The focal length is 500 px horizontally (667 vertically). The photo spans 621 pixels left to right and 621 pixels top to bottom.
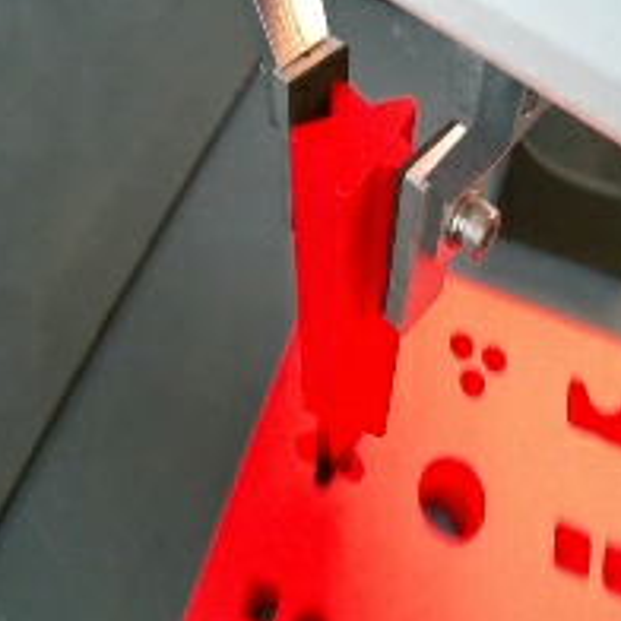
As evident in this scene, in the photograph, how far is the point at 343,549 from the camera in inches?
9.43

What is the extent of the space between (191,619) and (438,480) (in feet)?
0.463

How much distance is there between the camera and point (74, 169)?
1.169 ft

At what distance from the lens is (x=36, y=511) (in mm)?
299

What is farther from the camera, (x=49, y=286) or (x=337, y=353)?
(x=49, y=286)

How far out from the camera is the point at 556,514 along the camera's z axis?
0.246 meters

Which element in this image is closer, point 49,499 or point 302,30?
point 302,30

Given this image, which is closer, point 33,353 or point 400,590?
point 400,590

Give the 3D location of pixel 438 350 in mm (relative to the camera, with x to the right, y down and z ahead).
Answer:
(77, 18, 294)

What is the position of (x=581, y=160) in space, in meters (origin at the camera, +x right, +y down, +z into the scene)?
(0.236, -0.099, 0.428)

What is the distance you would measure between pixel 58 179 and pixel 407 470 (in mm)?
274

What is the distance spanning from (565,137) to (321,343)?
1.225 feet

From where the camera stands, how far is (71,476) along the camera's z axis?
309 mm

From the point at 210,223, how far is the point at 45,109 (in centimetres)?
12.7

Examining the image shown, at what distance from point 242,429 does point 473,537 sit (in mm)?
151

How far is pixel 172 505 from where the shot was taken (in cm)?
30.0

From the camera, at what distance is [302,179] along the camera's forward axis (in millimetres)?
128

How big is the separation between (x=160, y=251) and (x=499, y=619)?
30.3 cm

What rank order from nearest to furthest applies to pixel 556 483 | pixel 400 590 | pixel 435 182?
pixel 435 182, pixel 400 590, pixel 556 483

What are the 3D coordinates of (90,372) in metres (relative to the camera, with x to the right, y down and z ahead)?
(-0.151, 0.032, 0.344)

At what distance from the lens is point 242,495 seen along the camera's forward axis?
0.831 ft

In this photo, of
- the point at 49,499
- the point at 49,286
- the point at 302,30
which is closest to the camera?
the point at 302,30

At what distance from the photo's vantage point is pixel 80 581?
280 millimetres
